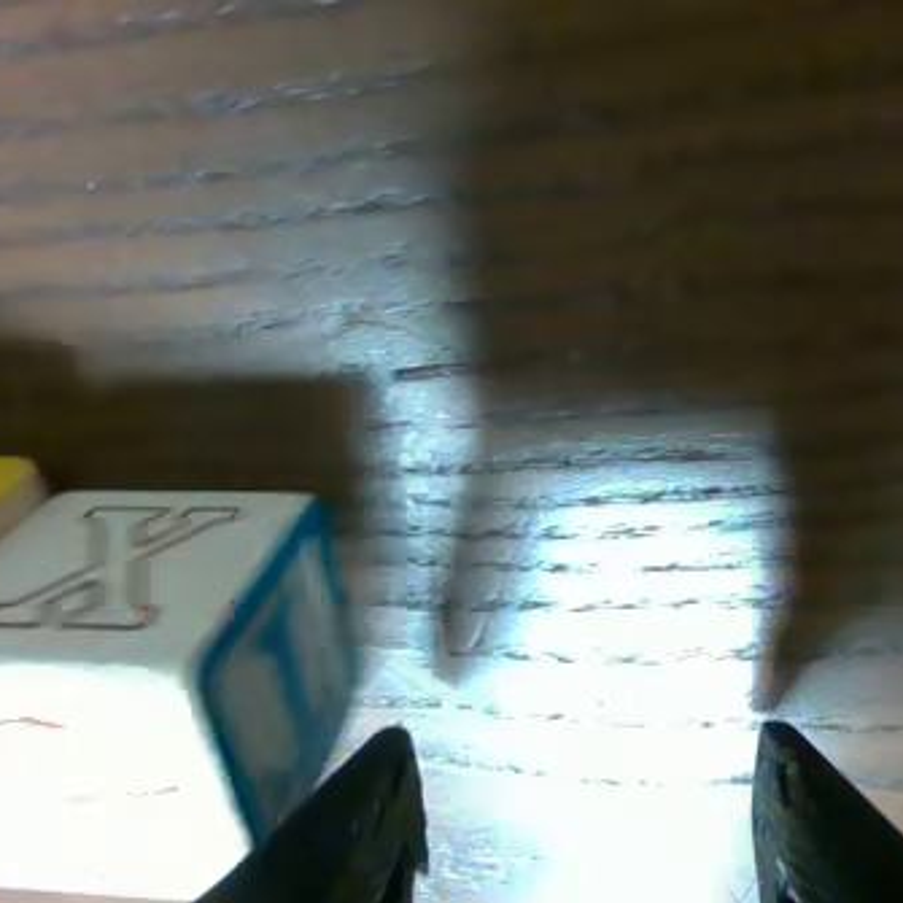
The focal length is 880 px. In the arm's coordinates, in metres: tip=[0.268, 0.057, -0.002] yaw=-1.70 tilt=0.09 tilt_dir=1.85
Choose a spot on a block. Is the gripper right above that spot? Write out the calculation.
Block: at (122, 672)
Going straight down, the gripper lands at: (579, 722)
Error right in the picture ≈ -0.036 m
Error up in the picture ≈ 0.028 m
Picture right, in the arm's axes = (cos(yaw), sin(yaw)) = (cos(-1.70), sin(-1.70)) = (-0.129, -0.992)
Picture up, in the arm's axes = (-sin(yaw), cos(yaw)) = (0.992, -0.129)
Move = error right × picture right + error up × picture up = -0.036 × (-0.129, -0.992) + 0.028 × (0.992, -0.129) = (0.032, 0.032) m
New position = tip + move = (0.268, 0.057) + (0.032, 0.032) = (0.300, 0.089) m
Distance to move = √(0.032² + 0.032²) = 0.045 m
Lined up (within 0.02 m)? 0.045 ≥ 0.02, so no
